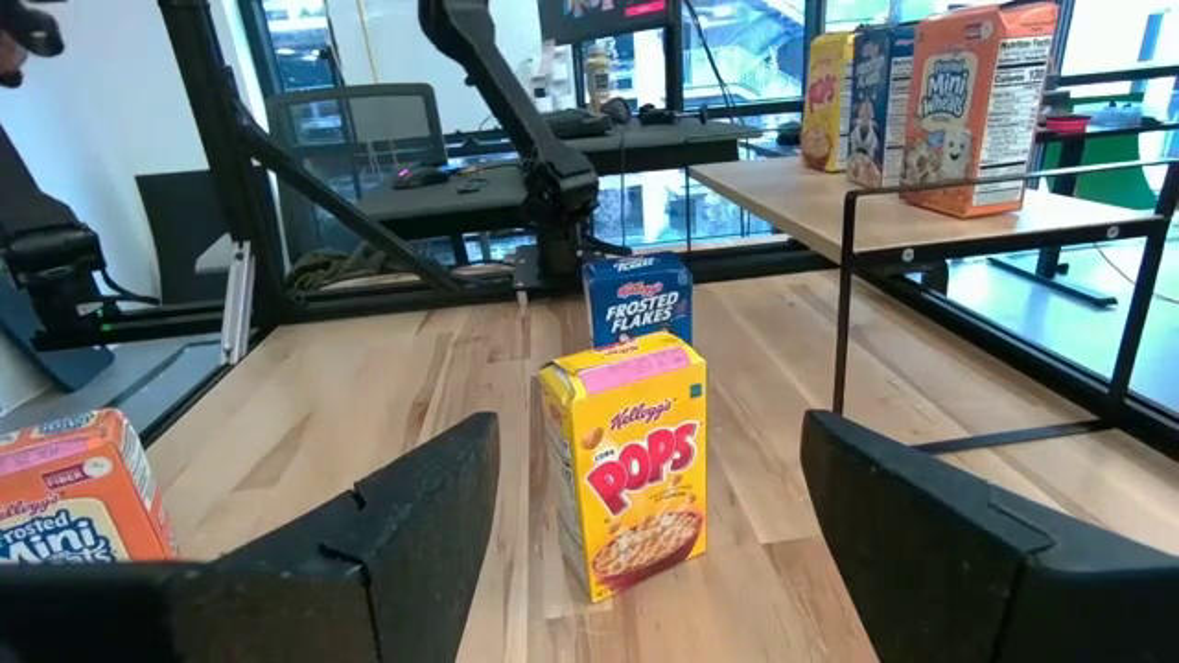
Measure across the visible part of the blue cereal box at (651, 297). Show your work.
Actual size ≈ 7.6 cm
Edge pixels: (585, 301), (690, 296)
Size in pixels = √((690 − 585)² + (301 − 296)²) = 105 px
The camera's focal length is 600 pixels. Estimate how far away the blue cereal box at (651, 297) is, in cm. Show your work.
Distance from the camera = focal length × actual size ÷ size in pixels = 600 × 7.6 ÷ 105 = 43.4 cm
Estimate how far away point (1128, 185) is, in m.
3.08
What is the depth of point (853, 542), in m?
0.09
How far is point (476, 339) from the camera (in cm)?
64.8
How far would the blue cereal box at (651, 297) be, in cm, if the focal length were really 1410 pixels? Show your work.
Distance from the camera = focal length × actual size ÷ size in pixels = 1410 × 7.6 ÷ 105 = 102.1 cm
